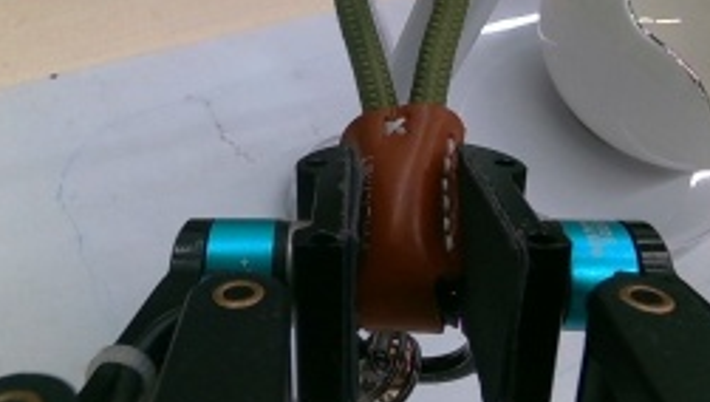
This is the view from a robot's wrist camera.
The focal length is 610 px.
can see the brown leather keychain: yep
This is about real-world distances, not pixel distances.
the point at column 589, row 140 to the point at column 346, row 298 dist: 25.4 centimetres
